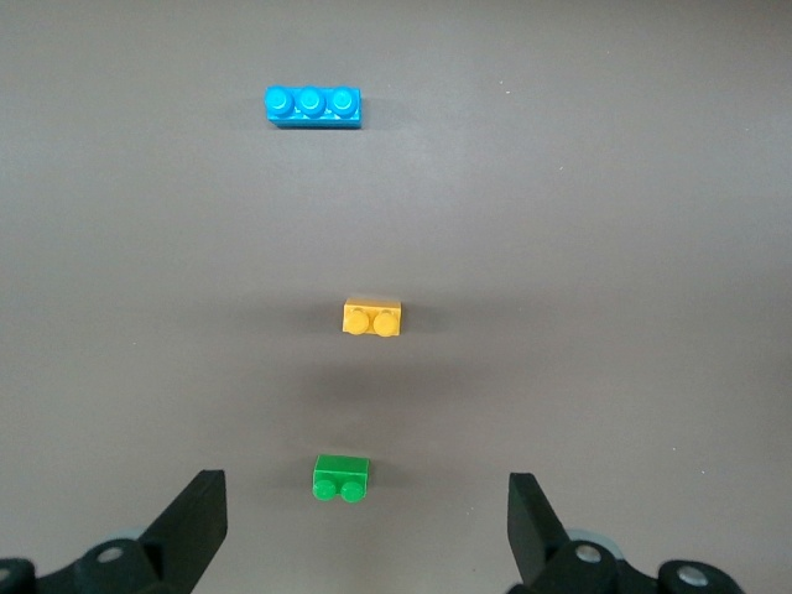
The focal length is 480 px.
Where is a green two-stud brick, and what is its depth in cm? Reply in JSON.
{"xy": [340, 478], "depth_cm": 56.4}
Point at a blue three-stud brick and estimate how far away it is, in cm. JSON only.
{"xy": [312, 107], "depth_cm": 47.7}
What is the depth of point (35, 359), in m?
0.563
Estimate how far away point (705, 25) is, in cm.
51.1
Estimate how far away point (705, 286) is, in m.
0.566
